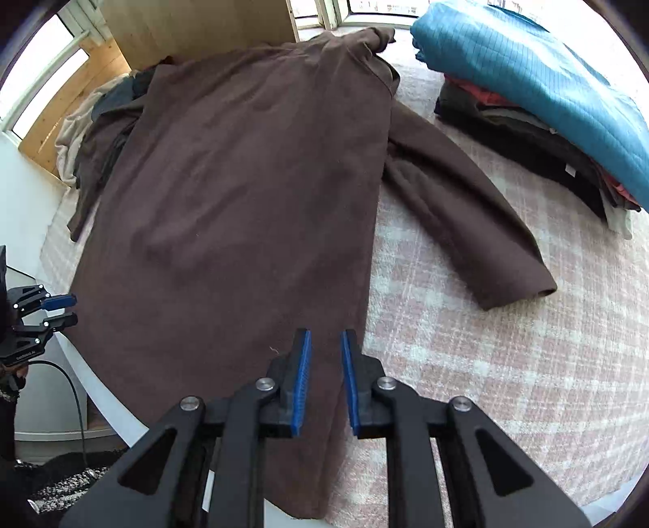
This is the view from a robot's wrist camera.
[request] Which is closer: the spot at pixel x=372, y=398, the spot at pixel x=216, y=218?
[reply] The spot at pixel x=372, y=398.
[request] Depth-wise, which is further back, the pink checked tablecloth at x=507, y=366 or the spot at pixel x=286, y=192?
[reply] The spot at pixel x=286, y=192.
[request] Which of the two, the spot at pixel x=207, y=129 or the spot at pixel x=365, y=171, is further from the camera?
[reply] The spot at pixel x=207, y=129.
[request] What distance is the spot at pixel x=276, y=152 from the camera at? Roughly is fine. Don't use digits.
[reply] Seventeen centimetres.
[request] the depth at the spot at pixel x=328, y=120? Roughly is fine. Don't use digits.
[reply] Seventeen centimetres.
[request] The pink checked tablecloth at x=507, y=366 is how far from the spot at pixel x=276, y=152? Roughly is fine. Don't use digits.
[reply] Twenty-one centimetres.
